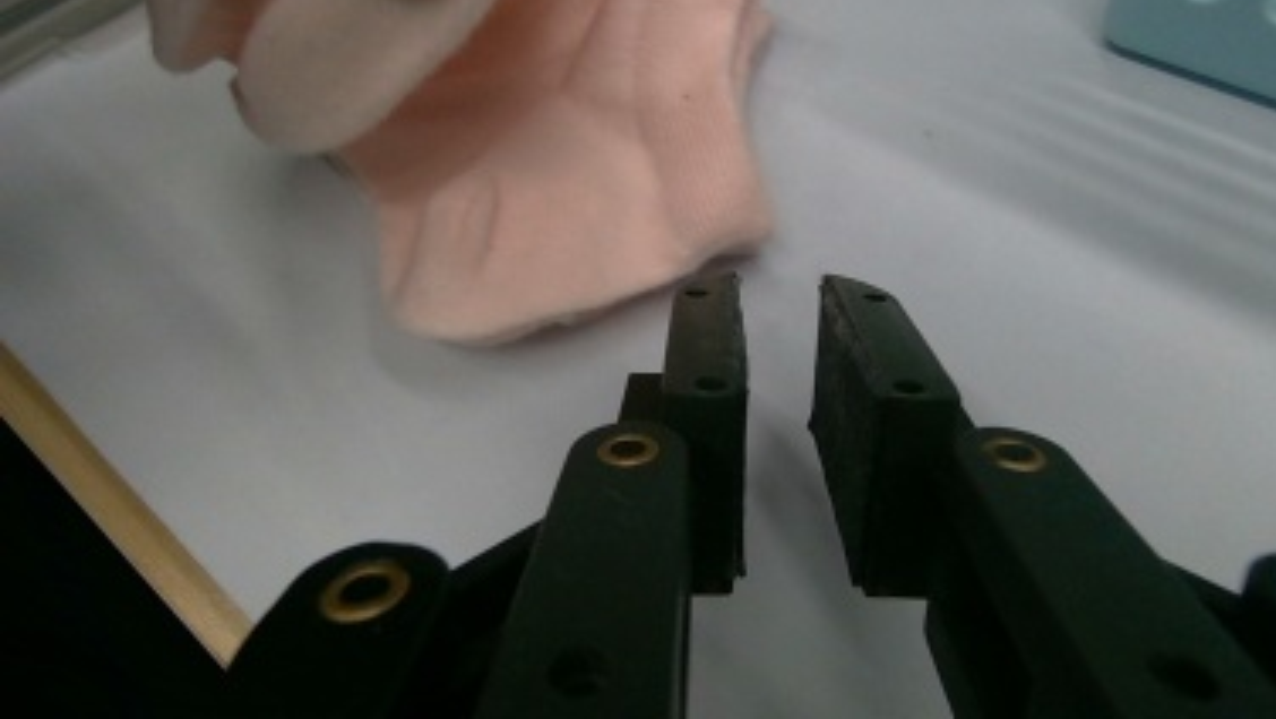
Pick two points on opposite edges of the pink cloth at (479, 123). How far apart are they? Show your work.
True size: about 8.2 cm
Opposite edges: (254, 127), (743, 120)
Size in pixels = sqrt((743 - 254)^2 + (127 - 120)^2) = 489 px
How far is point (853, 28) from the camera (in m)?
0.164
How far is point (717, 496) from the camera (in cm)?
7.3
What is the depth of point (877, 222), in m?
0.139
